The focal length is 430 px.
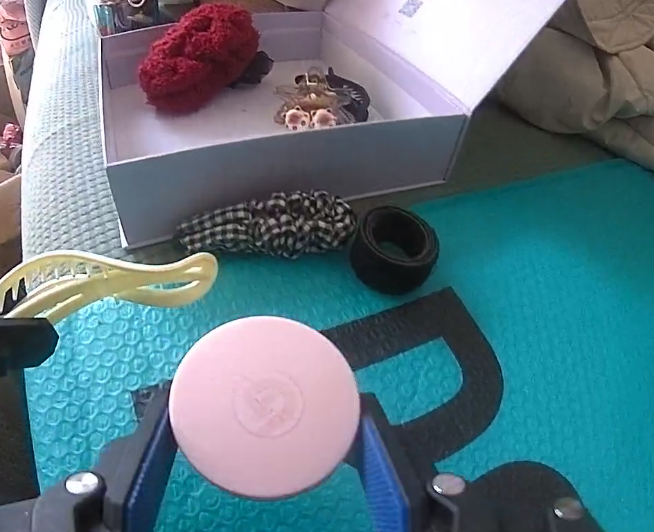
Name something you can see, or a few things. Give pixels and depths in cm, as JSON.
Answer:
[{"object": "round pink case", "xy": [266, 406], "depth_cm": 10.6}, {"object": "mailer", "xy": [578, 309], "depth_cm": 24.3}]

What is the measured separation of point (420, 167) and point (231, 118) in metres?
0.155

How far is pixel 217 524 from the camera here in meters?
0.141

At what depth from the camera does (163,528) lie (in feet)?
0.445

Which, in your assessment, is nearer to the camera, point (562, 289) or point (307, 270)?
point (307, 270)

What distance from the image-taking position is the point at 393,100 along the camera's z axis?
33.2cm

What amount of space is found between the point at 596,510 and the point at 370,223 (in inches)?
7.79

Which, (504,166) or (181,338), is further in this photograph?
(504,166)

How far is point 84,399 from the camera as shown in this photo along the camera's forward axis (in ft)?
0.535

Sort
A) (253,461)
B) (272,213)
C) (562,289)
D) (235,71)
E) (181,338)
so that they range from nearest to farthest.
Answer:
(253,461) < (181,338) < (272,213) < (562,289) < (235,71)

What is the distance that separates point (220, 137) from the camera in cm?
30.6

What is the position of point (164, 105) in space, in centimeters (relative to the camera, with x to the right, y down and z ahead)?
(-12.7, -13.2, 31.0)

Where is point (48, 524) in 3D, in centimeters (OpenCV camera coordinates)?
(-4.9, 4.7, 5.4)

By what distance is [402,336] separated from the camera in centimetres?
21.3

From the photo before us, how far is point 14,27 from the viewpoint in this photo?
878 mm

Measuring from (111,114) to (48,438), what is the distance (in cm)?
27.6

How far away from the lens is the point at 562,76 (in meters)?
0.361

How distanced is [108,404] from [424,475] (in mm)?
145
